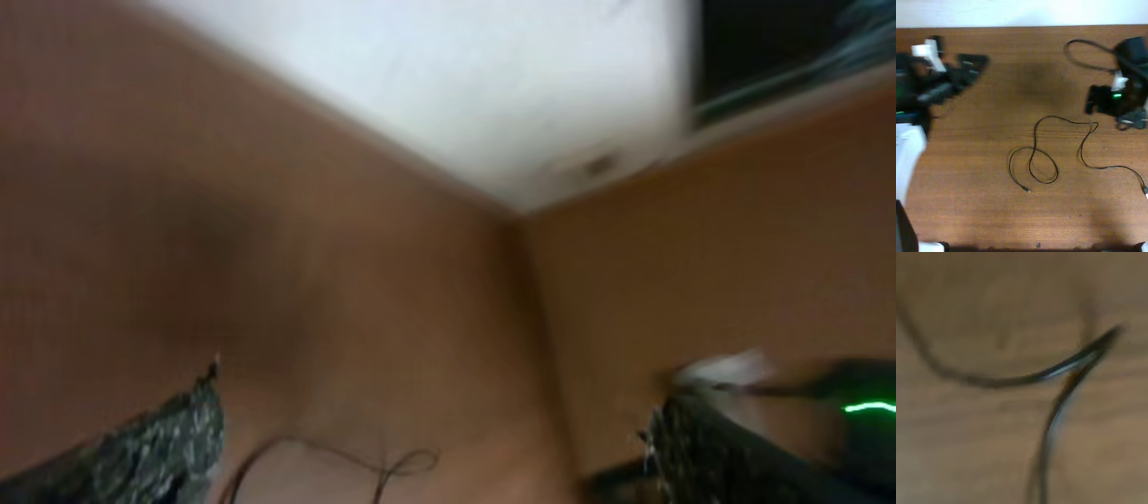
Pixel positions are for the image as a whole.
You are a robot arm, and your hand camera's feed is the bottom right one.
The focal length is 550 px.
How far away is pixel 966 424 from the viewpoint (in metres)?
0.282

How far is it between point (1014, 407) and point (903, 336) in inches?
2.60

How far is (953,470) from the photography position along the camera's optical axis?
0.288 meters

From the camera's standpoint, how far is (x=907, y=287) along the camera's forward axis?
0.275 meters

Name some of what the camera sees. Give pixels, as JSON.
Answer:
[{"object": "cable", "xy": [1043, 474]}]

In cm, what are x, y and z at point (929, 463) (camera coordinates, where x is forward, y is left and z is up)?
(29.0, 4.9, -4.6)

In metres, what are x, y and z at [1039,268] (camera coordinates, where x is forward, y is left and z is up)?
(0.261, -0.008, 0.050)

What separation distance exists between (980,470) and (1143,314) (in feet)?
0.370

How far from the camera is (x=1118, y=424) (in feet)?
0.873

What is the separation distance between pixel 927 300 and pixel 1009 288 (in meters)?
0.041

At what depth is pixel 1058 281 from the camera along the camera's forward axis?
260 mm

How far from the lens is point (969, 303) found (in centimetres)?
27.0

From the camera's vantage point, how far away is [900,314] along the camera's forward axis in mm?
279

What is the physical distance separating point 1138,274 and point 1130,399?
5.7 cm

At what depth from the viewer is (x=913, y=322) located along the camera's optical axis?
0.278 metres
